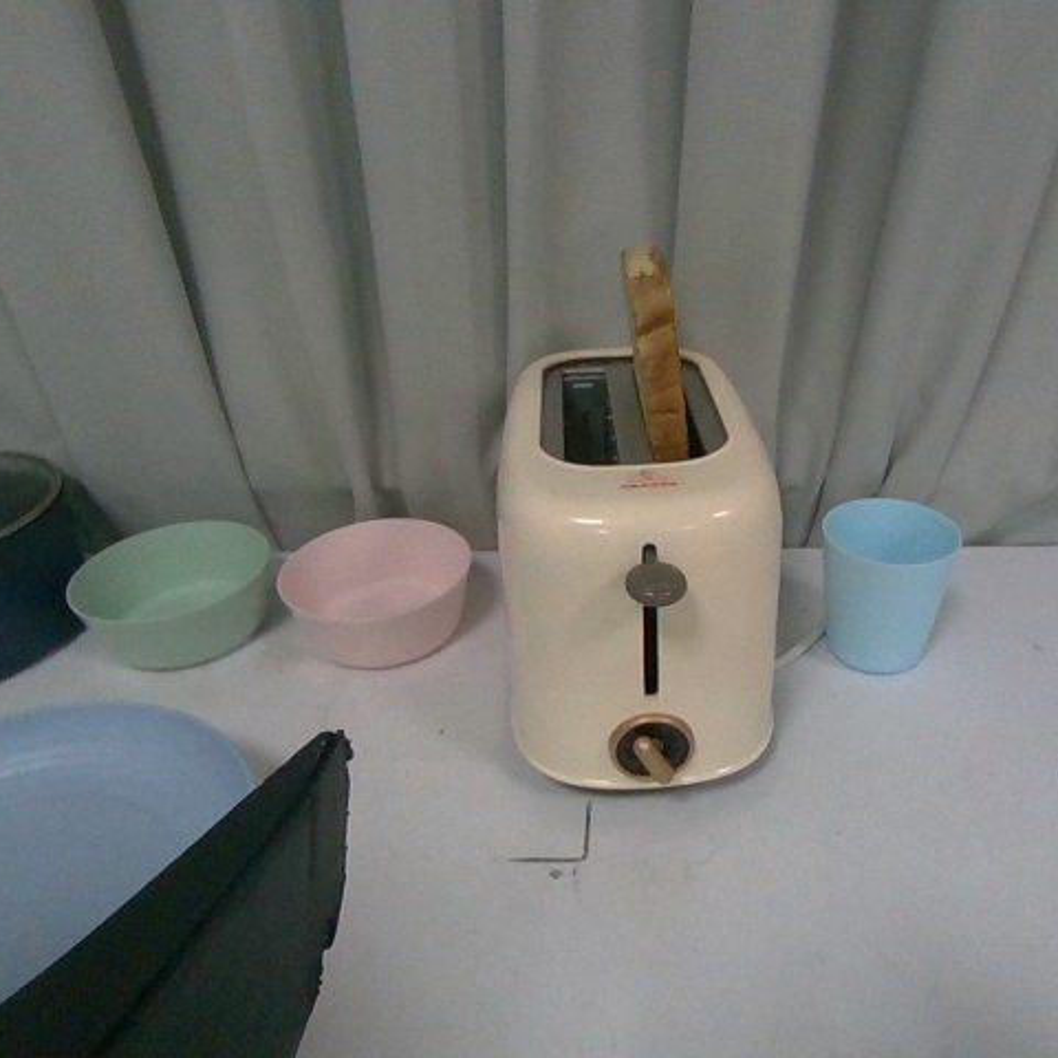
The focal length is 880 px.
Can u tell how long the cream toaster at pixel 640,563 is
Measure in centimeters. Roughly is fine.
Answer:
19 centimeters
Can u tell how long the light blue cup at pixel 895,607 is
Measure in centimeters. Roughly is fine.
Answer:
10 centimeters
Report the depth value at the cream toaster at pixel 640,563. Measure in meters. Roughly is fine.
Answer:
0.35 meters
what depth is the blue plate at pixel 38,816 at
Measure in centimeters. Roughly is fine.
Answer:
41 centimeters
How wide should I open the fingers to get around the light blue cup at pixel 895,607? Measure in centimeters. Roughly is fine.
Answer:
6 centimeters
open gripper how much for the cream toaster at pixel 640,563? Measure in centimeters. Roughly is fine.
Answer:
12 centimeters
